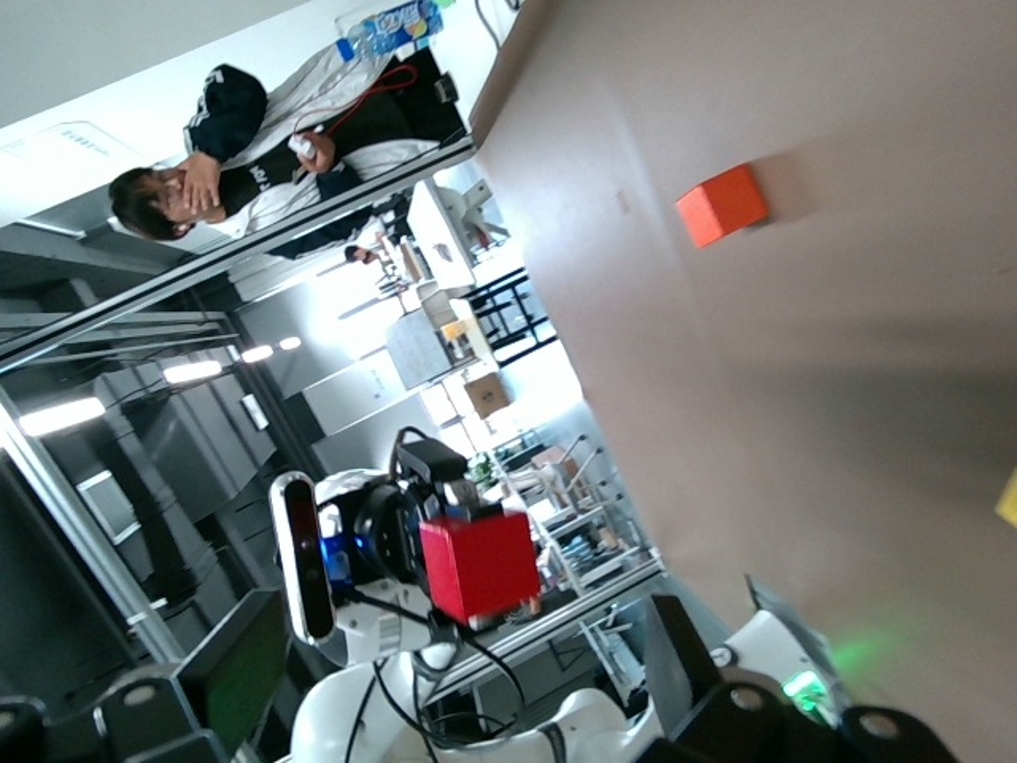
For the red block seen at (482, 565), the stationary target, which direction must the orange block seen at (725, 202) be moved horizontally in the image?
(a) left
(b) right
a
Within the camera frame, is the red block seen at (482, 565) situated up or down from the orange block seen at (725, 202)?
(a) down
(b) up
a
With fingers that open to 0.04 m, is the red block seen at (482, 565) too wide for the gripper to close around it?
(a) Yes
(b) No
a
